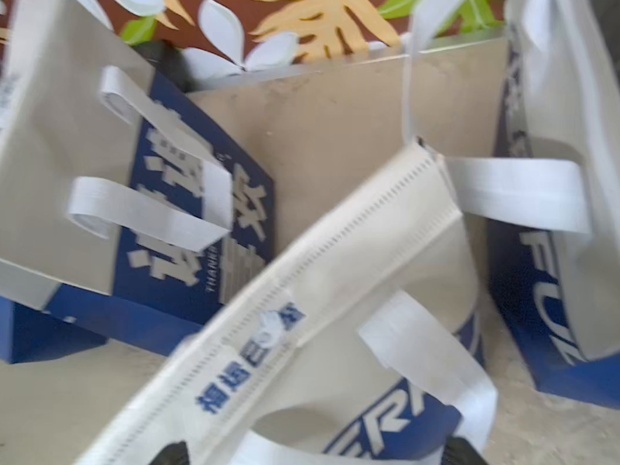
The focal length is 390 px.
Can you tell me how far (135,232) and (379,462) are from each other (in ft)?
0.704

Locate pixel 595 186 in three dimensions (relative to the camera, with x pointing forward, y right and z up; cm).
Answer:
(14.3, 10.4, 1.6)

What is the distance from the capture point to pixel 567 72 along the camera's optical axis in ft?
0.549

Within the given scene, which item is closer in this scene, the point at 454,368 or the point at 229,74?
the point at 454,368

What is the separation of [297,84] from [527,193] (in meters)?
0.461

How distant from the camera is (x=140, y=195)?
10.99 inches

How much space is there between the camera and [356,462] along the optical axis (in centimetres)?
18.5

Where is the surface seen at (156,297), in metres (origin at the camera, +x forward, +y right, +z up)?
(0.288, -0.112, -0.045)

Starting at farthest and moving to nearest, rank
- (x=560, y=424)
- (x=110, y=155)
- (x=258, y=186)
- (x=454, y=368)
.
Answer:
(x=258, y=186) → (x=560, y=424) → (x=110, y=155) → (x=454, y=368)

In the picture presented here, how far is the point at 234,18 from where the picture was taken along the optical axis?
1.882 feet

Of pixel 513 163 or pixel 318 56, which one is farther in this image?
pixel 318 56

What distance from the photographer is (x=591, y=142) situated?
0.478ft

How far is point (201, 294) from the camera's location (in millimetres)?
326

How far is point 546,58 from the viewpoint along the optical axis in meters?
0.190

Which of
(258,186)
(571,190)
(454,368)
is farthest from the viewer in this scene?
(258,186)

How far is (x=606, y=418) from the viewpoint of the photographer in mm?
295

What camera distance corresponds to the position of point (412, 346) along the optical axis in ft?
0.522

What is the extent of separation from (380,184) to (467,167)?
61 millimetres

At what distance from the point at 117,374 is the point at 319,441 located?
0.377 metres

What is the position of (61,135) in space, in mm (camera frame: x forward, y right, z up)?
(252, -158, 57)

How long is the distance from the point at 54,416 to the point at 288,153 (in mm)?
420

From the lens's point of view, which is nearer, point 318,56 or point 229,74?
point 318,56

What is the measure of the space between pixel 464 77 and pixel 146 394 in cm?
47.0
